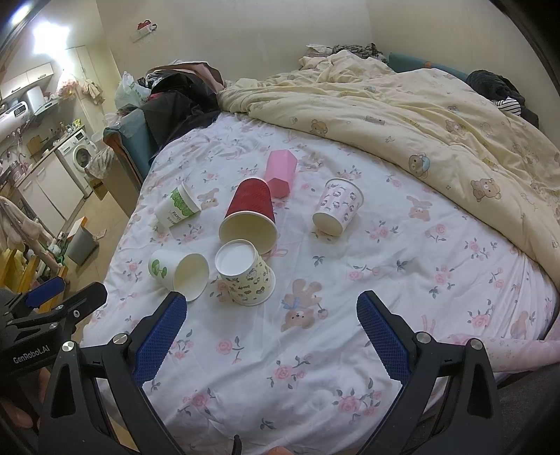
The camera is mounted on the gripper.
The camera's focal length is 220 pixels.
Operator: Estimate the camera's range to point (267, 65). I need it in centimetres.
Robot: The camera is separated from point (267, 65) by 126cm.
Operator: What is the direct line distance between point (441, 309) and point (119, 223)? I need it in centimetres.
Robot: Taking depth into account, point (441, 309) and point (119, 223) are 181cm apart.
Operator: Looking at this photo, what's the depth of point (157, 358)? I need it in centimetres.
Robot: From where the picture was taken, point (157, 358) is about 7cm away.
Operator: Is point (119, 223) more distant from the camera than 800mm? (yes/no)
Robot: yes
